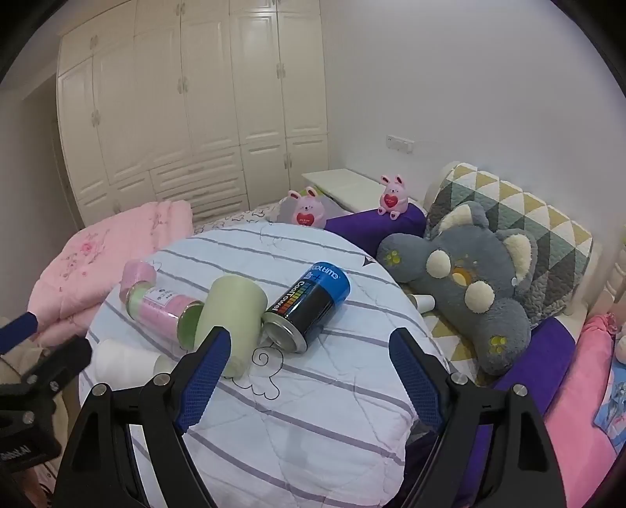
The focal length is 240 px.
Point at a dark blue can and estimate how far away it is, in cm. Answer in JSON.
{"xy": [296, 318], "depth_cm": 25.1}
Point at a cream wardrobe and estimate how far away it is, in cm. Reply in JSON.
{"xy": [196, 101], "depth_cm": 138.4}
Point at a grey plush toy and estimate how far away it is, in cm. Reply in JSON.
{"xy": [472, 269], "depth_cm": 59.1}
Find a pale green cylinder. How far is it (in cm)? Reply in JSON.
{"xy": [235, 306], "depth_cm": 25.7}
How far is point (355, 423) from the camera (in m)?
0.200
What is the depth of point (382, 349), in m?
0.269
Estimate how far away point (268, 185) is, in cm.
202.6
